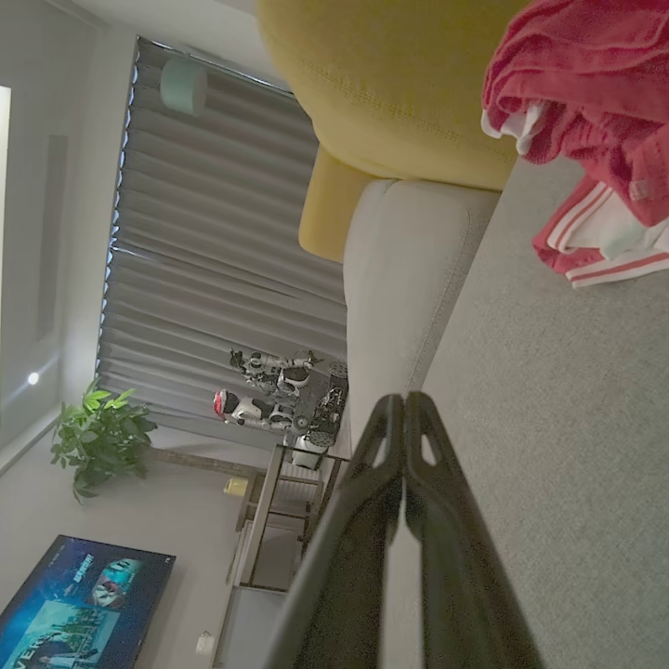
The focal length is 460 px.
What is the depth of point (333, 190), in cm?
281.2
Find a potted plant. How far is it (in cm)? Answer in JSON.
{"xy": [99, 442], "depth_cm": 333.7}
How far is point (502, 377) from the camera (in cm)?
29.4
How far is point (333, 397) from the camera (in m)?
3.645
